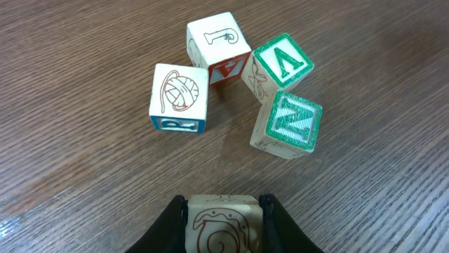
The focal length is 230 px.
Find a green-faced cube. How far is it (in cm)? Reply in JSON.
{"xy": [284, 135], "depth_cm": 12.3}
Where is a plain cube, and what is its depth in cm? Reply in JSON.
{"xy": [223, 228], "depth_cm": 8.6}
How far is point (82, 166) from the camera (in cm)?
13.1
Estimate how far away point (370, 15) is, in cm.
20.0
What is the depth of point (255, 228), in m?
0.087
